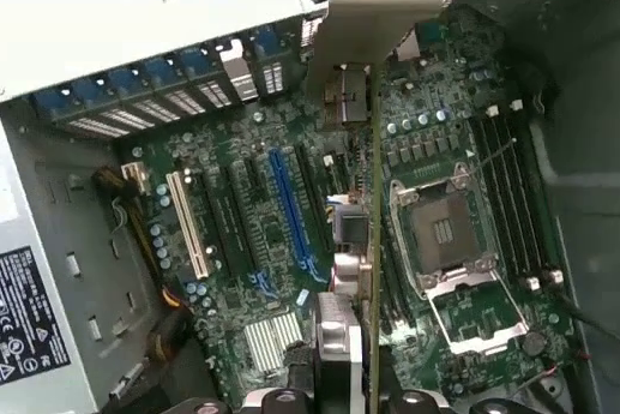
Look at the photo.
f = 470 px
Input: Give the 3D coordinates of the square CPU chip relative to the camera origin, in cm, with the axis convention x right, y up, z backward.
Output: (10.5, 0.0, -38.9)
